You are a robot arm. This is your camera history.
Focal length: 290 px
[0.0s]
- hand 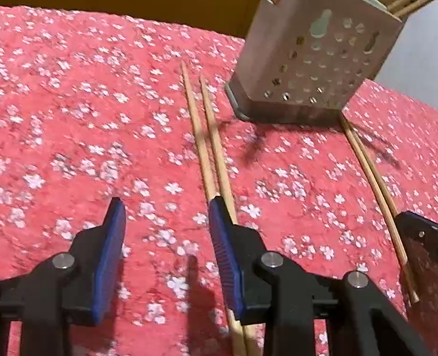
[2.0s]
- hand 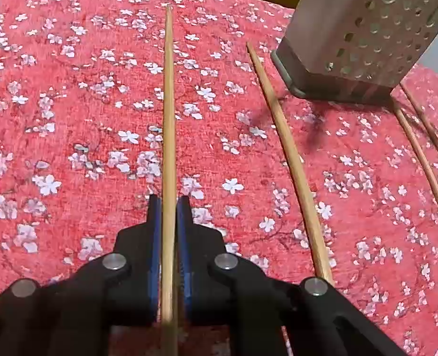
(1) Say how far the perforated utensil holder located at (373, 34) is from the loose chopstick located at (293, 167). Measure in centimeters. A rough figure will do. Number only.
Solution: 12
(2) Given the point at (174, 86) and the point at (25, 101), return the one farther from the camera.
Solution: point at (174, 86)
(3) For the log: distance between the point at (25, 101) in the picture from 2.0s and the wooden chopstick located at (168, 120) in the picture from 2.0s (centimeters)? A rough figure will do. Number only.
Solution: 8
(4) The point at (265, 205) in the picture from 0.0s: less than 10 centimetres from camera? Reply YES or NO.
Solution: NO
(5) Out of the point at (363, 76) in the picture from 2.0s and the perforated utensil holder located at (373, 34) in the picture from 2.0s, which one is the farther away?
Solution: point at (363, 76) in the picture from 2.0s
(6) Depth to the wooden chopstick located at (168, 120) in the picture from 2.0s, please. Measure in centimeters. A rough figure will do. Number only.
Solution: 15
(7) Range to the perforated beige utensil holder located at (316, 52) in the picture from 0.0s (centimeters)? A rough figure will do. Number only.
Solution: 22
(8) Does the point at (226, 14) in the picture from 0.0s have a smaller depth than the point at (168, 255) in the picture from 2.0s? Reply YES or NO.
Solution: NO
